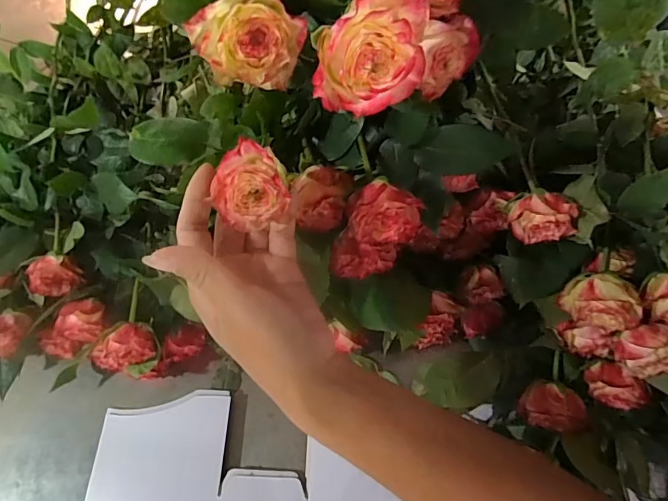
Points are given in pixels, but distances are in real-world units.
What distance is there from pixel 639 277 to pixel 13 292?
547 mm

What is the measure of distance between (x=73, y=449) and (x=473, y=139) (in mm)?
430

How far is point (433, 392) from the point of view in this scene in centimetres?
35.8

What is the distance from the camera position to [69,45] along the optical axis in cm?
57.5

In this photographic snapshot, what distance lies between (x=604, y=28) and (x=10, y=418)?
23.89 inches

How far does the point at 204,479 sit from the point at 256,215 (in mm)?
260

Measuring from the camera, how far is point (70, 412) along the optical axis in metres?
0.414

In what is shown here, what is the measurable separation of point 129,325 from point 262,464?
167 millimetres

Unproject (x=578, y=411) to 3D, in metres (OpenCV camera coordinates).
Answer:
(0.184, 0.122, 0.345)

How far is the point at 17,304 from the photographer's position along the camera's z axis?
42.8 cm

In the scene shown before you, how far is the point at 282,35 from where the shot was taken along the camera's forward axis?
23.3cm

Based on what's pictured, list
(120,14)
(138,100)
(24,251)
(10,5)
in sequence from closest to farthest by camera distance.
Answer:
(24,251) → (138,100) → (120,14) → (10,5)

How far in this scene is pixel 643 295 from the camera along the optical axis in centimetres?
32.9

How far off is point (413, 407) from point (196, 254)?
0.483ft

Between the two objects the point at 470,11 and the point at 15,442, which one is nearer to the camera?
the point at 470,11

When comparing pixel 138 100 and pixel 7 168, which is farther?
pixel 138 100

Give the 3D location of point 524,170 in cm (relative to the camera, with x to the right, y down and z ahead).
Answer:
(15.1, -6.4, 36.2)

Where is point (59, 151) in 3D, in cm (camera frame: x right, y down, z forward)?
(-29.5, -10.6, 47.6)

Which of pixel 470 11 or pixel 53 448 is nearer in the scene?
pixel 470 11

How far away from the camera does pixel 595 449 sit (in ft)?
1.127

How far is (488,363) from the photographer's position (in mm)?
375

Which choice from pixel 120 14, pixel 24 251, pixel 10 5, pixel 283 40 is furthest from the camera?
pixel 10 5

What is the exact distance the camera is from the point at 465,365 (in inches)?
14.94
